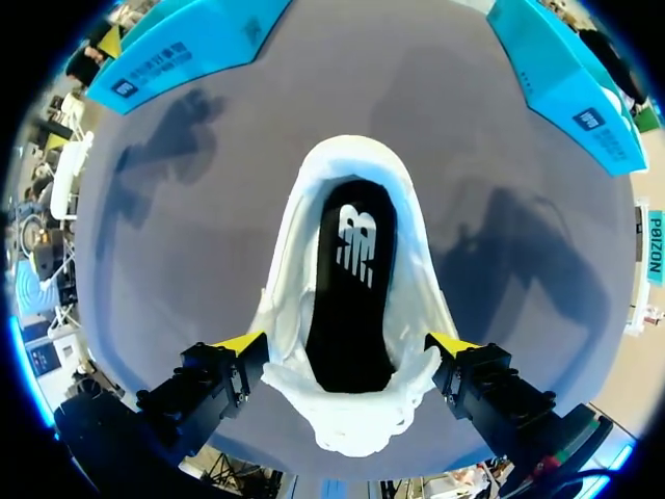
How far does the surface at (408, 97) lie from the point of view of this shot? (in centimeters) That's 19.3 centimeters.
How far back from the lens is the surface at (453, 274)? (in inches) 8.1 inches.
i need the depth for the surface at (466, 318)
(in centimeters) 20.7 centimeters from the camera.
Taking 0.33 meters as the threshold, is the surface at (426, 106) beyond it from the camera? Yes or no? no
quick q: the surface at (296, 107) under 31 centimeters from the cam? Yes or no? yes
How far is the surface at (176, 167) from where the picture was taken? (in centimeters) Depth: 20.3 centimeters.
